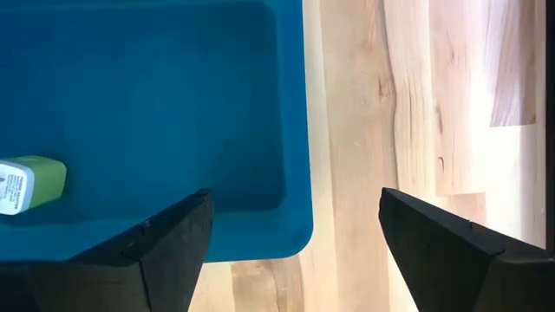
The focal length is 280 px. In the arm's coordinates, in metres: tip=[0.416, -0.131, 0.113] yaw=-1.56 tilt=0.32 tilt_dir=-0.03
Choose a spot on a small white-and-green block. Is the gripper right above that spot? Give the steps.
Small white-and-green block: at (30, 184)
Spot straight below the gripper: (287, 173)
Error right in the picture ≈ -0.174 m
Error up in the picture ≈ -0.003 m
Picture right, in the arm's axes = (cos(yaw), sin(yaw)) = (cos(-1.56), sin(-1.56)) = (0.011, -1.000)
Picture up, in the arm's axes = (-sin(yaw), cos(yaw)) = (1.000, 0.011)
Move = error right × picture right + error up × picture up = -0.174 × (0.011, -1.000) + (-0.003) × (1.000, 0.011) = (-0.005, 0.174) m
New position = tip + move = (0.416, -0.131) + (-0.005, 0.174) = (0.411, 0.043) m
Distance to move = √((-0.005)² + 0.174²) = 0.174 m
Lined up (within 0.02 m)? 0.174 ≥ 0.02, so no
